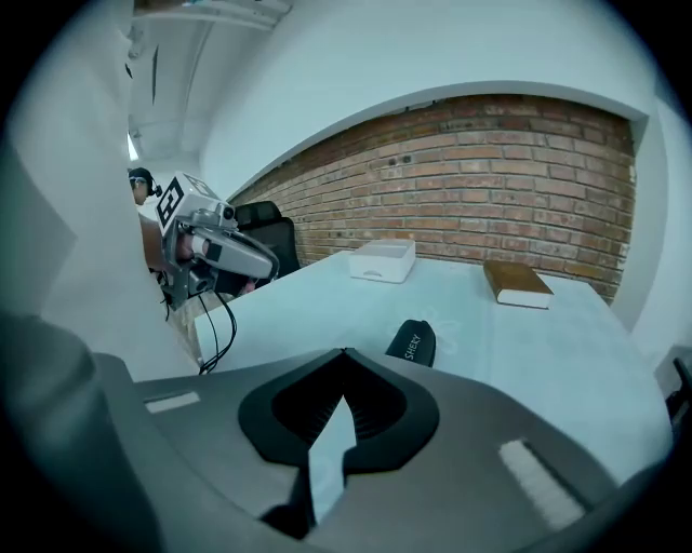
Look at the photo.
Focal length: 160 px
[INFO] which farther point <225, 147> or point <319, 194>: Point <225, 147>
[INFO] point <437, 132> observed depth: 50.3 centimeters
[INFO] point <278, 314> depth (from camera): 42.5 centimeters
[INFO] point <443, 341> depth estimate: 27.1 centimeters
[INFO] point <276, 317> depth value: 41.6 centimeters
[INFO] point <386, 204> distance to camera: 77.0 centimeters
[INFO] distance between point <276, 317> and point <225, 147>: 241.0 centimeters
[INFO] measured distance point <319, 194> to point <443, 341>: 104.0 centimeters
